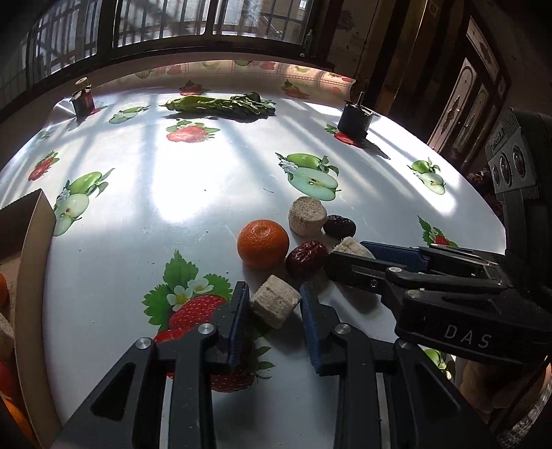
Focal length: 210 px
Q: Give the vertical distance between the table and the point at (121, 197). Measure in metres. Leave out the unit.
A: 0.000
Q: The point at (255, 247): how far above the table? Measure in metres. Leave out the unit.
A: 0.021
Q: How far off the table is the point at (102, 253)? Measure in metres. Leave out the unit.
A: 0.000
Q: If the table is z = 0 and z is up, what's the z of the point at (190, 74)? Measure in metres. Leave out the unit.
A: 0.037
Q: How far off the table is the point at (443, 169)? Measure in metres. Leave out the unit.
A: 0.031
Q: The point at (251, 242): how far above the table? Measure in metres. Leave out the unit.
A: 0.021
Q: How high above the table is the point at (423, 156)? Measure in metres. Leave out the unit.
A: 0.023
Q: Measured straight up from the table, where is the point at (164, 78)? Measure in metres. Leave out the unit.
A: 0.031
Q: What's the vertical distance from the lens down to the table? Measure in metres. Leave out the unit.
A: 0.120
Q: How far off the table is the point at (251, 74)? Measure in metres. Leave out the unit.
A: 0.040
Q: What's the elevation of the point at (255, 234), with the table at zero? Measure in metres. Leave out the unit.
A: 0.023
